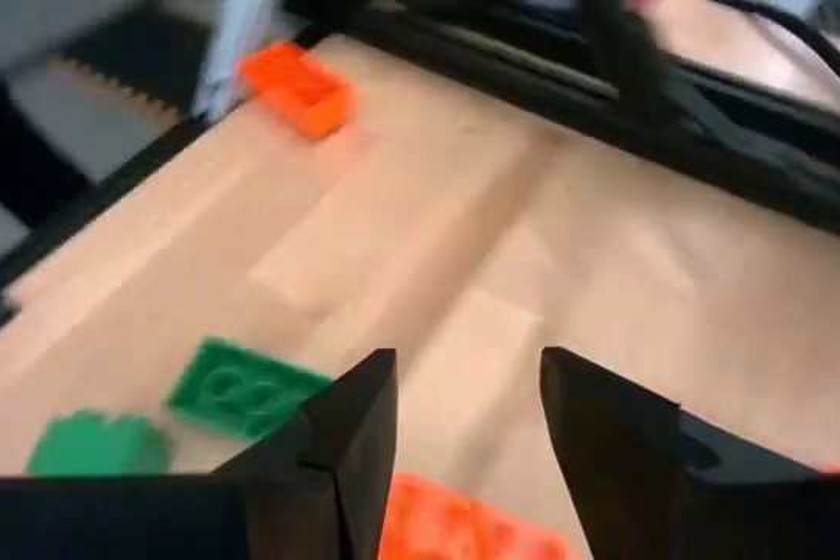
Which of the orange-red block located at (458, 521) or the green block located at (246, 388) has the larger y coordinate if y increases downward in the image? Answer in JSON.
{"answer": "the orange-red block"}

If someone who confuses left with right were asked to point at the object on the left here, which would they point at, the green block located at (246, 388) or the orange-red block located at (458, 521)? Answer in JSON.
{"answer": "the orange-red block"}

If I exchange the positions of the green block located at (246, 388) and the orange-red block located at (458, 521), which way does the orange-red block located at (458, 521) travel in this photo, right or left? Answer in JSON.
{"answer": "left"}

